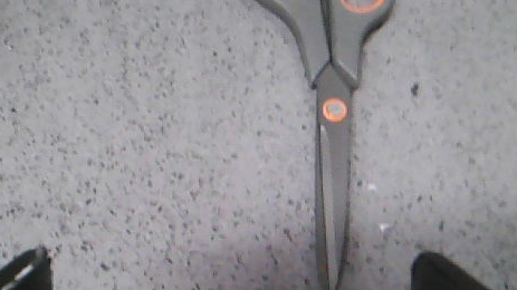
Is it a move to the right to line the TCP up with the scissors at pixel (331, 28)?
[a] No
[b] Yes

[b] Yes

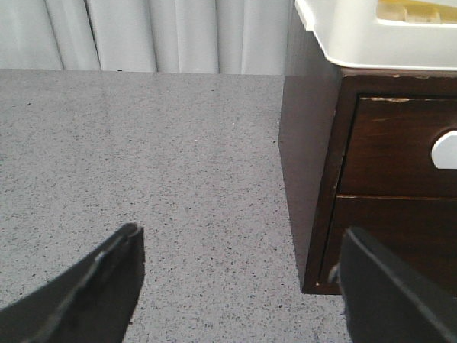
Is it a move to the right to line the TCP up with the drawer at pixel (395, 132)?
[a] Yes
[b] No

[a] Yes

